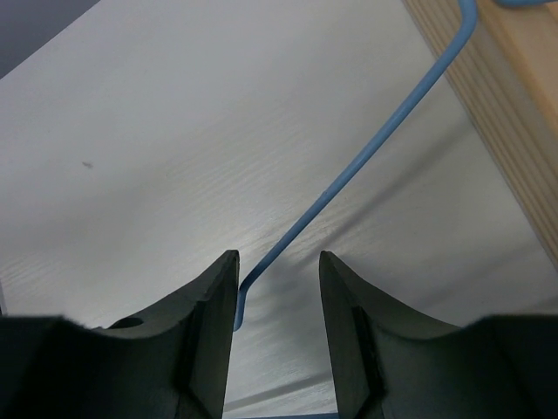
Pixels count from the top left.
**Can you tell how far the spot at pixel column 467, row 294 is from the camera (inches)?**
5.6in

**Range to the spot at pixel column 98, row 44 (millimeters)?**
224mm

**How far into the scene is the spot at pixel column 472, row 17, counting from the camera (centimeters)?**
10.9cm

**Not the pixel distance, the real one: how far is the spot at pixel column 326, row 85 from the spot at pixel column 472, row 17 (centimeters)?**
7.4cm

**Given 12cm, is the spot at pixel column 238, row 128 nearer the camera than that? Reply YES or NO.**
NO

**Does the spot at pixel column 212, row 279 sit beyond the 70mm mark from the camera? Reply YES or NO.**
YES

